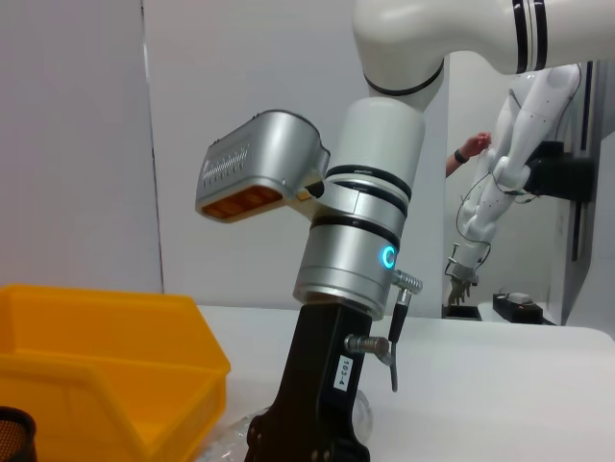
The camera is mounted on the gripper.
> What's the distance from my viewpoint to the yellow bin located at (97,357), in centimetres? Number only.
53.2
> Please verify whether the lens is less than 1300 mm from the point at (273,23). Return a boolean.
true
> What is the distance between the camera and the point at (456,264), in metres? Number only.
2.012
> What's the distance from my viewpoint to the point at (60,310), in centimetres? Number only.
53.1
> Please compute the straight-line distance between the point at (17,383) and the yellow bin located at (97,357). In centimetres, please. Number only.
13.6
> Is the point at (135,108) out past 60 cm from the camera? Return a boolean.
true
